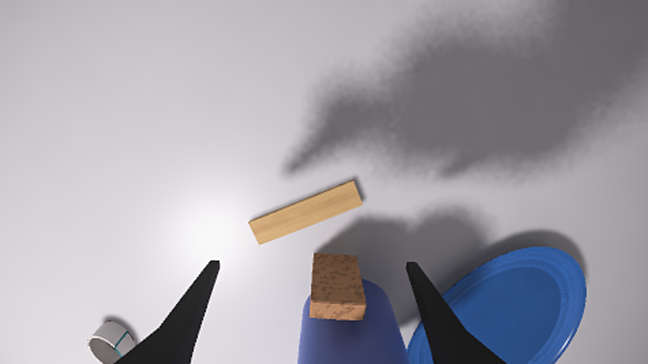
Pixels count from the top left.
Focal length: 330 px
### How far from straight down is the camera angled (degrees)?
13

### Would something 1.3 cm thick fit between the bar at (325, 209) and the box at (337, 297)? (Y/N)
Y

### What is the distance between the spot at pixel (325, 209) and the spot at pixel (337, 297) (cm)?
5.8

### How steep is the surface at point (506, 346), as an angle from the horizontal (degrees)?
0

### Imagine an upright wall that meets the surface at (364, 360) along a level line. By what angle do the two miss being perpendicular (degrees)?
90

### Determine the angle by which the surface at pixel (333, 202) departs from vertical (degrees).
90

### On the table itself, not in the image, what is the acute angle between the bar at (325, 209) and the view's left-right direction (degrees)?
23

